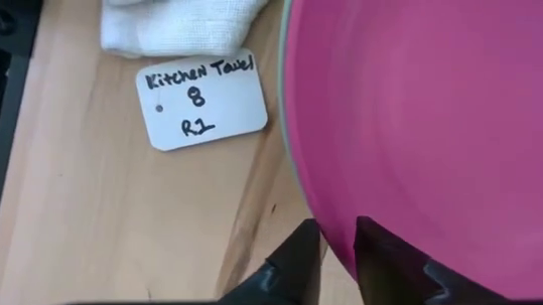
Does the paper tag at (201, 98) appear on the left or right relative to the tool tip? left
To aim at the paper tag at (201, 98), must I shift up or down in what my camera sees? up
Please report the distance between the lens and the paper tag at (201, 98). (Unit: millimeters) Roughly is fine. 138 millimeters
